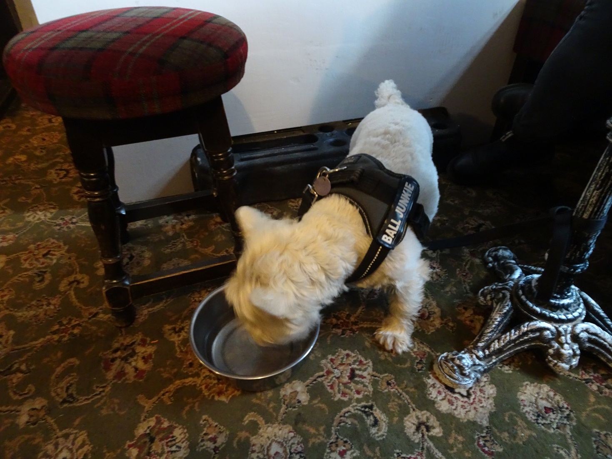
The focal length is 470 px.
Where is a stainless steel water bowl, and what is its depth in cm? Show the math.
Location: (241, 348)
Opposite edges: (191, 321), (292, 374)
Size in pixels = sqrt((292 - 191)^2 + (374 - 321)^2) = 114 px
Physical size ≈ 19.9 cm
Depth = focal length * physical size / size in pixels = 470 * 19.9 / 114 = 82.0 cm
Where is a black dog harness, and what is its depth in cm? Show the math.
Location: (372, 204)
Opposite edges: (322, 168), (420, 238)
Size in pixels = sqrt((420 - 322)^2 + (238 - 168)^2) = 120 px
Physical size ≈ 18.0 cm
Depth = focal length * physical size / size in pixels = 470 * 18.0 / 120 = 70.5 cm
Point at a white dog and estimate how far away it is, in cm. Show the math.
Location: (337, 242)
Opposite edges: (256, 341), (430, 130)
Size in pixels = sqrt((430 - 256)^2 + (341 - 130)^2) = 273 px
Physical size ≈ 39.8 cm
Depth = focal length * physical size / size in pixels = 470 * 39.8 / 273 = 68.5 cm
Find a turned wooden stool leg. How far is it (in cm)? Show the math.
Location: (103, 221)
Opposite edges: (64, 120), (126, 325)
Size in pixels = sqrt((126 - 64)^2 + (325 - 120)^2) = 214 px
Physical size ≈ 34.1 cm
Depth = focal length * physical size / size in pixels = 470 * 34.1 / 214 = 74.9 cm
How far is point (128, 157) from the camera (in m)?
1.09
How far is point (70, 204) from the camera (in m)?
1.23
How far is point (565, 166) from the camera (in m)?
1.33
